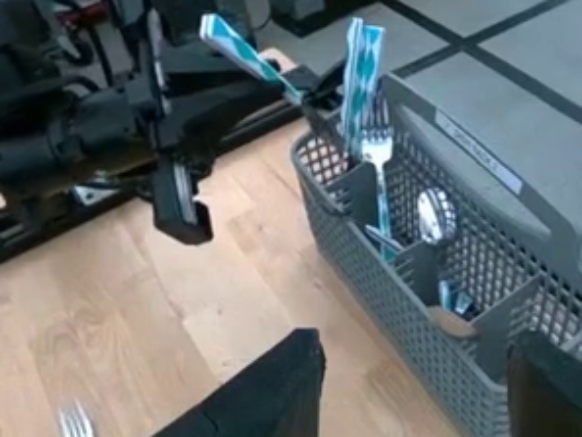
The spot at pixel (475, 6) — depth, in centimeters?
About 265.1 centimeters
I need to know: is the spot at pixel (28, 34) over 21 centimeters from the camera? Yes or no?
Yes
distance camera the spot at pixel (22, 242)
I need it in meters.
About 0.768 meters
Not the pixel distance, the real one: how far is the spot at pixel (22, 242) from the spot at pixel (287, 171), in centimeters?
About 31.8 centimeters
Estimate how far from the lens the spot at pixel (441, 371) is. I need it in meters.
About 0.488 meters
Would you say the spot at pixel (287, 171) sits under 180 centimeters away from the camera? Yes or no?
Yes
